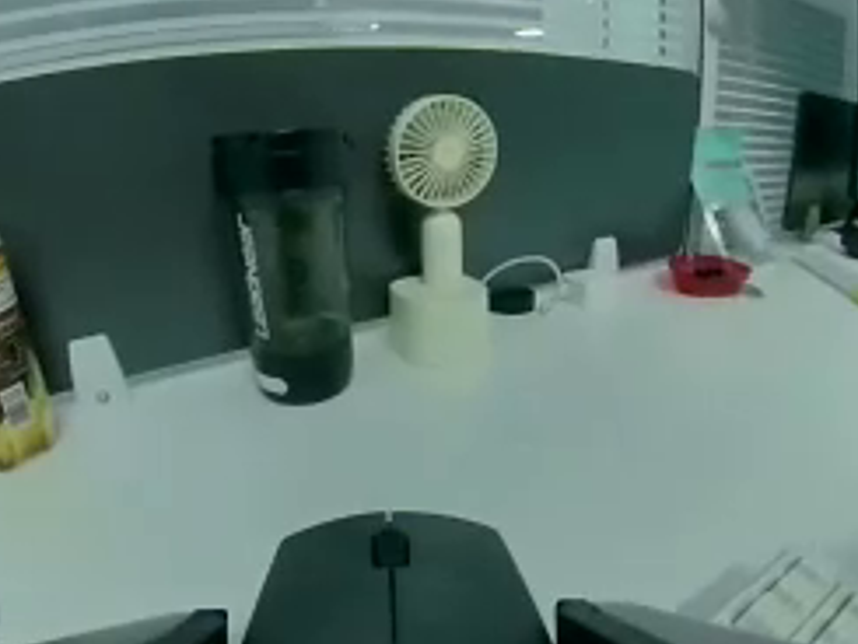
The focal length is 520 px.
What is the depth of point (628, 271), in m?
0.615
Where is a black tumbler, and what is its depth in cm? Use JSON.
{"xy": [274, 176], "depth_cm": 31.4}
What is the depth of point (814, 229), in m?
0.801
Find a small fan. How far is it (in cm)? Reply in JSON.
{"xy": [439, 141], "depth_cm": 38.9}
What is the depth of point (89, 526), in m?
0.273
